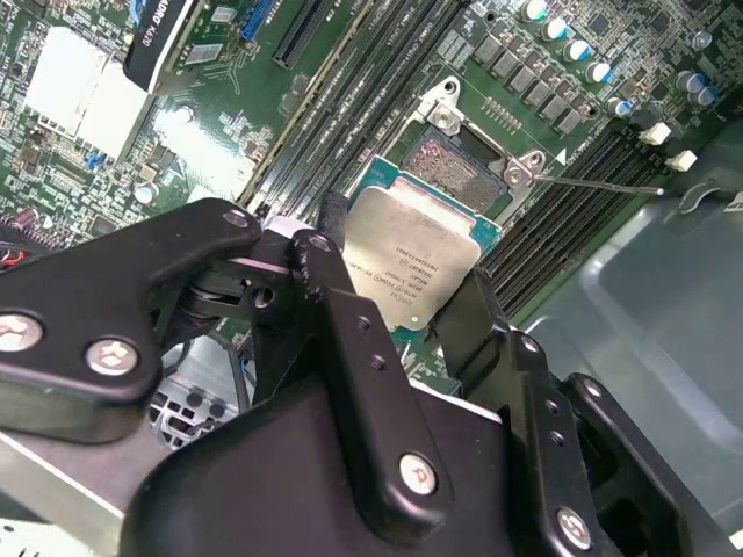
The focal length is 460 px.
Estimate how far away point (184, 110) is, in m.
0.216
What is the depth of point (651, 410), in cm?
17.8
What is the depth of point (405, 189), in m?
0.134
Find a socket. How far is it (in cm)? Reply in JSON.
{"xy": [459, 161], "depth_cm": 22.6}
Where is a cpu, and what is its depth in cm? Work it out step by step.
Pixel: (419, 237)
Edge pixels: (347, 217), (459, 286)
Size in the image = sqrt((459 - 347)**2 + (286 - 217)**2) = 132 px
True size ~ 4.3 cm
Distance from the camera = focal length * true size / size in the image = 460 * 4.3 / 132 = 15.0 cm
